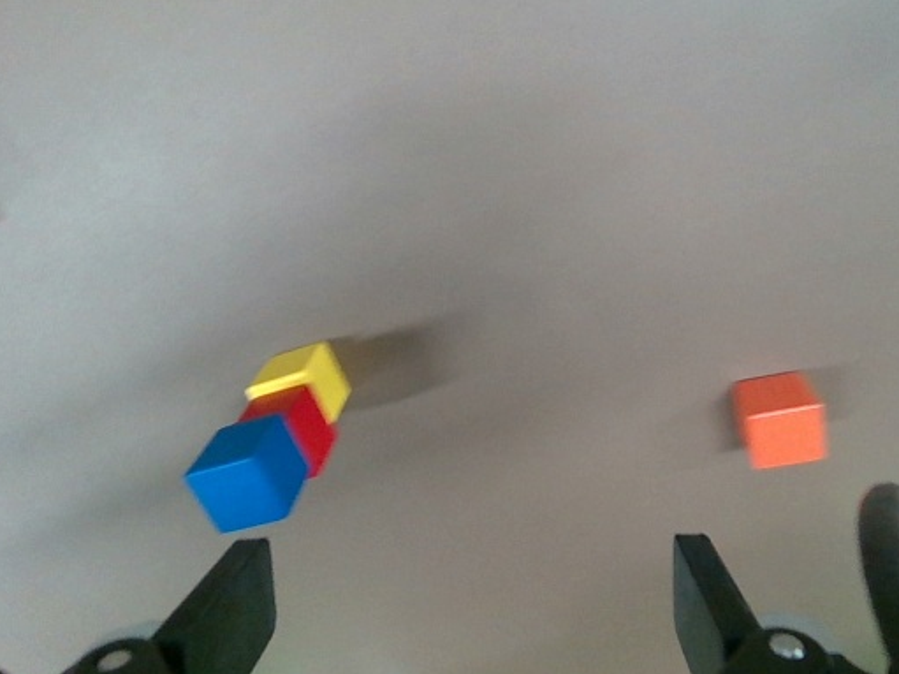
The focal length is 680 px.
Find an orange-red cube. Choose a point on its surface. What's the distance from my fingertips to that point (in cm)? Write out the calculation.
Where the fingertips would meet: at (473, 546), depth ~ 16.4 cm
Orange-red cube: at (780, 421), depth ~ 49.2 cm
Ahead = object depth - fingertip depth = 49.2 - 16.4 = 32.8 cm
Right of the fingertips ~ 20.1 cm
Down from the fingertips ~ 2.9 cm
Straight-line distance = sqrt(ahead**2 + right**2 + down**2) = sqrt(32.8**2 + 20.1**2 + 2.9**2) = 38.6 cm
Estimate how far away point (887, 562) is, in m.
0.120
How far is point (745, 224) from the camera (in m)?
0.484
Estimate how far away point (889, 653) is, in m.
0.099
